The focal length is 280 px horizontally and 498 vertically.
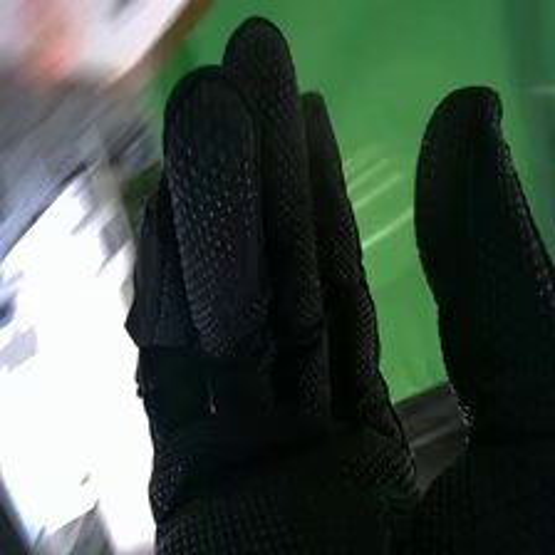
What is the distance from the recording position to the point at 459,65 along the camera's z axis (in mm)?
1056

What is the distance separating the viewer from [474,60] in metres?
1.044

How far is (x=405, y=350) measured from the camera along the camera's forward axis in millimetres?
1329

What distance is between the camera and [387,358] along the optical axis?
134.7 centimetres

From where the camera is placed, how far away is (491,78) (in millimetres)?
1036

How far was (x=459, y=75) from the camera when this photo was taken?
106.3 cm

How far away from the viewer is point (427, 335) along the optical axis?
4.266ft
